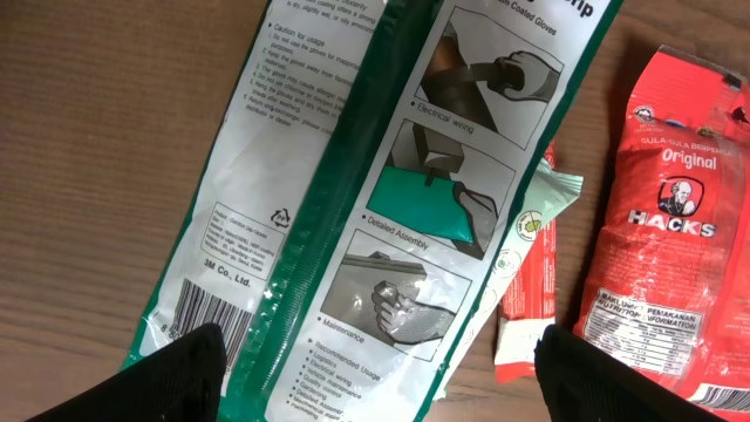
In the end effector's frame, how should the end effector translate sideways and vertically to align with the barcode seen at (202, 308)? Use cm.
7.6 to the left, 3.9 down
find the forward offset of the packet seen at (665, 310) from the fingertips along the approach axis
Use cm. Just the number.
6.0
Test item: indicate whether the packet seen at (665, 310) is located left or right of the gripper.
right
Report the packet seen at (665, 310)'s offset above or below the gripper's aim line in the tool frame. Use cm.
4.0 down
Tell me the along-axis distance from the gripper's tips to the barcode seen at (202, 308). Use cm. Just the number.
5.9
